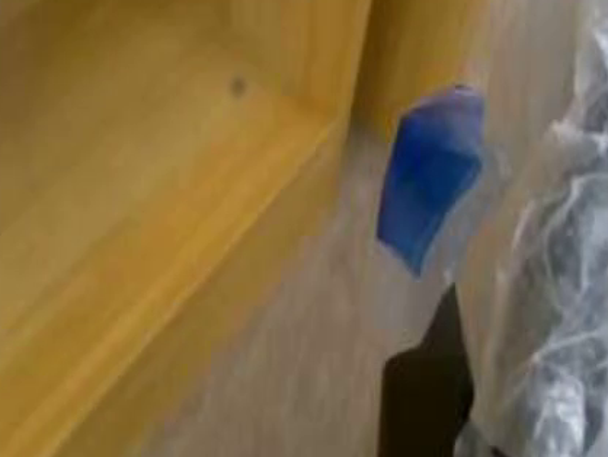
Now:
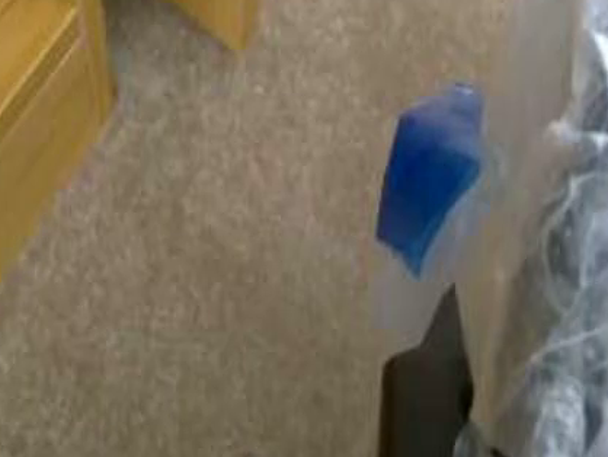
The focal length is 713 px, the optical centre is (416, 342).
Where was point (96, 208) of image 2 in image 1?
[319, 270]
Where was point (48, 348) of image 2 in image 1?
[283, 359]
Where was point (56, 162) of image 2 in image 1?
[299, 231]
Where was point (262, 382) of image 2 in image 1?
hidden
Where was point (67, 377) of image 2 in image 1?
[294, 382]
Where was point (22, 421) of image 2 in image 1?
[263, 406]
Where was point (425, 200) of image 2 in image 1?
on the gripper
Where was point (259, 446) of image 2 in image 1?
out of view
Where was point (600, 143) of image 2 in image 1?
moved
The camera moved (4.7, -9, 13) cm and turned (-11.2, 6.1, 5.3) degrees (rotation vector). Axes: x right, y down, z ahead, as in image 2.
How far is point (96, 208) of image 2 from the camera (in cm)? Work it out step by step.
Match in image 1: (319, 270)
Lens distortion: small, but non-square pixels can throw off triangulation
Depth ≈ 44.9 cm
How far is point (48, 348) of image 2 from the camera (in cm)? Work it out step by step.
Match in image 1: (283, 359)
Lens distortion: small
Corrected for the turn = (283, 359) rotated by (11.2, -6.1, -5.3) degrees = (196, 234)
Parallax in x = 196 - 48 = 148 px
Pixels from centre = 196 - 416 = -220 px
Depth = (focal length * move right - pixels from centre * move ahead) / parallax = (713 * 4.7 - (-220) * 13) / 148 = (3351.1 - (-2860)) / 148 = 6211.1 / 148 = 42.0 cm
